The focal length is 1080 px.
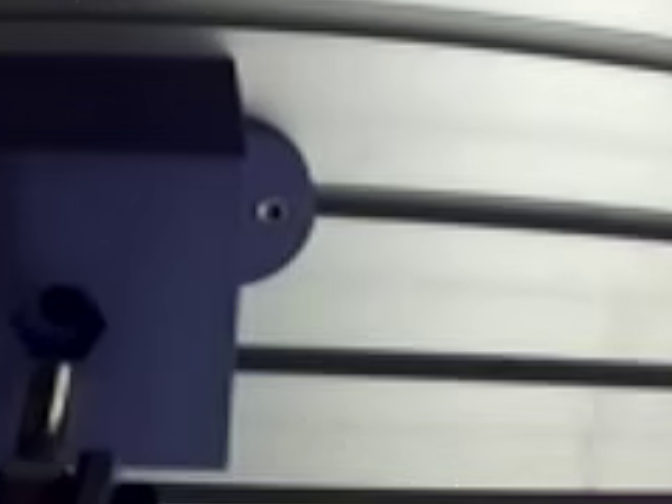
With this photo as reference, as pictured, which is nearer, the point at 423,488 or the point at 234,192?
the point at 234,192

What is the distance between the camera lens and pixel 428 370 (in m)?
0.319

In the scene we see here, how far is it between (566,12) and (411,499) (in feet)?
0.530

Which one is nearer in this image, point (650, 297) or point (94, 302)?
point (94, 302)

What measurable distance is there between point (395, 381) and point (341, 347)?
21mm

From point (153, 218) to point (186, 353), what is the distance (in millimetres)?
31

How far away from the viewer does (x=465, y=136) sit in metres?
0.283

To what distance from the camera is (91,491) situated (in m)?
0.154

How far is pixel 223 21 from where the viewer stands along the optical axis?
26.6 cm

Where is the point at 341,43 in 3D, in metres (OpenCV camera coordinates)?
(0.002, -0.052, 0.269)

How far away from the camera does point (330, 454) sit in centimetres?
32.5

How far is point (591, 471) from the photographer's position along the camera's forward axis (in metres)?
0.339

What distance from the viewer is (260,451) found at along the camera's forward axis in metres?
0.321

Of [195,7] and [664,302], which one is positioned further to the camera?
[664,302]

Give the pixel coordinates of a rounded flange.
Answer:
[268, 212]

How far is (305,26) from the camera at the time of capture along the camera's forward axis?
27.0cm

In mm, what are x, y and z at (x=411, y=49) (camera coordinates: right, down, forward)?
(20, -52, 272)

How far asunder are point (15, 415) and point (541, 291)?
6.09 inches
